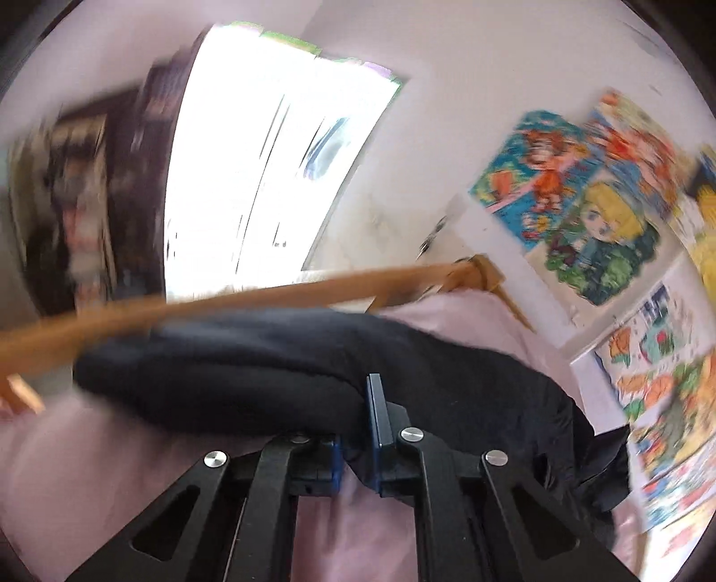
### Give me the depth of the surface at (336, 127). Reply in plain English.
The distance from the camera to the surface at (336, 127) is 111.3 centimeters.

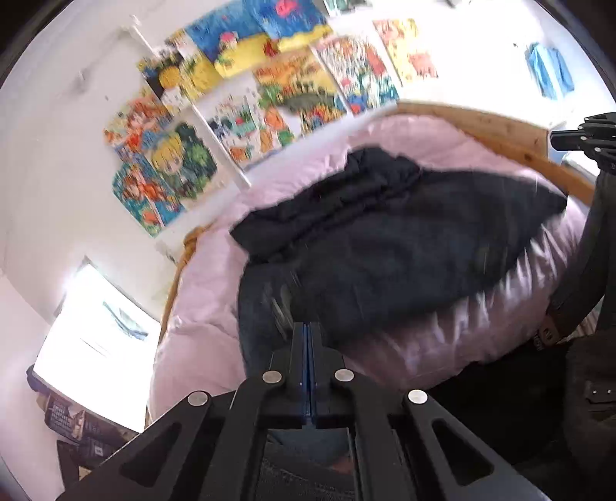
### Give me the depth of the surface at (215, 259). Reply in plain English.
The distance from the camera to the surface at (215, 259) is 57.8 centimeters.

